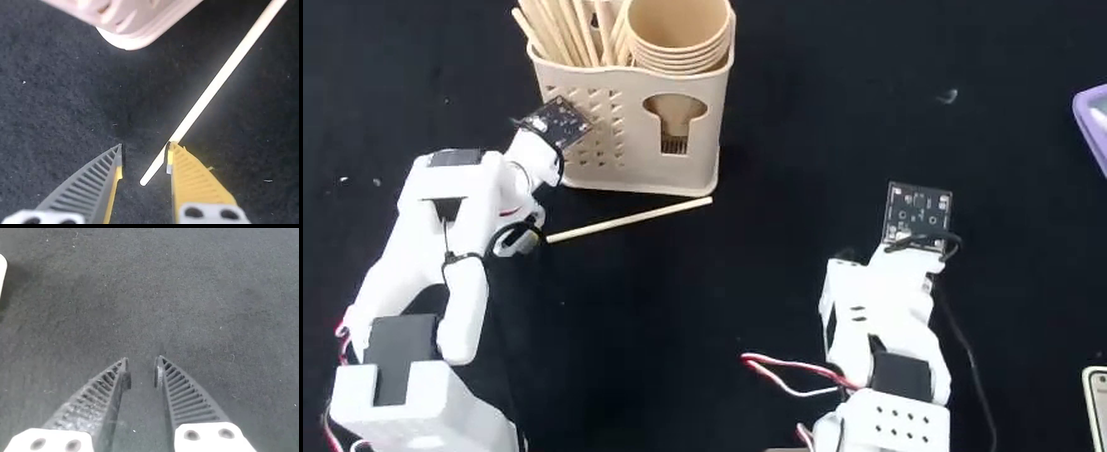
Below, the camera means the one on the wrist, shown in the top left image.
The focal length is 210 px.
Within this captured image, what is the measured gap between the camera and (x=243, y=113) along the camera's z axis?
11.7 centimetres

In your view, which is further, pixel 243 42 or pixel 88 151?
pixel 88 151

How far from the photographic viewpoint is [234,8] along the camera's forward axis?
0.10 metres

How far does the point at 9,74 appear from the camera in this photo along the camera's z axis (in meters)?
0.13

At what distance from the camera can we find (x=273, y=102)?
0.11 metres

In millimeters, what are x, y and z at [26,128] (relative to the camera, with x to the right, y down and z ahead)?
(-78, 13, 142)

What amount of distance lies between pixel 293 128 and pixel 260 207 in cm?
5.3

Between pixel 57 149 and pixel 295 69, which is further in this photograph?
pixel 57 149

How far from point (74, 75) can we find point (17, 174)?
89 mm

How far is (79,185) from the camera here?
88mm

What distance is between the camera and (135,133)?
5.16 inches

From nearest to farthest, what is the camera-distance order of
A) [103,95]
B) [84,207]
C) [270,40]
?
1. [84,207]
2. [270,40]
3. [103,95]

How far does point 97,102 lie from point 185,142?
0.191 feet

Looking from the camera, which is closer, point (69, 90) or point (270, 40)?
point (270, 40)

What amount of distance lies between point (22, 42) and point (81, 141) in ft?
0.23

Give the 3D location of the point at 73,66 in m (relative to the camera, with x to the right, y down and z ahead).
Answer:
(-0.042, -0.025, 0.125)

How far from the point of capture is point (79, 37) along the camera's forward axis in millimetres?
120

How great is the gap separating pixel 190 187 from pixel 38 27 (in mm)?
117

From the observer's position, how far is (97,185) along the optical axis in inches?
3.49

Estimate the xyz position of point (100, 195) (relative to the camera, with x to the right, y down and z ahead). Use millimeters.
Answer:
(-17, 34, 84)

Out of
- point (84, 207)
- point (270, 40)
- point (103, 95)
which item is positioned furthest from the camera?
point (103, 95)

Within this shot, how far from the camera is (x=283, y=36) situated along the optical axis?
10.4cm

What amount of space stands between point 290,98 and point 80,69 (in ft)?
0.38
